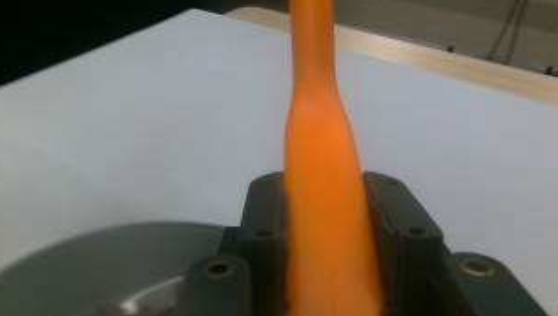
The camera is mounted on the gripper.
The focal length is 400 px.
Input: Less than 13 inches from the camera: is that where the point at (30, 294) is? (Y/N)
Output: Y.
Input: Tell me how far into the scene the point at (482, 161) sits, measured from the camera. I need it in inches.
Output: 10.7 inches, roughly.
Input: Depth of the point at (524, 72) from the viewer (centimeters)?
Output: It's 41.4 centimeters away.
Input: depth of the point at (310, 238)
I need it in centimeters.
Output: 9.0 centimeters from the camera.
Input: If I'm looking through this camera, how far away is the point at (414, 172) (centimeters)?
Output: About 26.6 centimeters.
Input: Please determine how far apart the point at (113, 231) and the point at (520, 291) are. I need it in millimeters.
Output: Just about 182 millimeters.
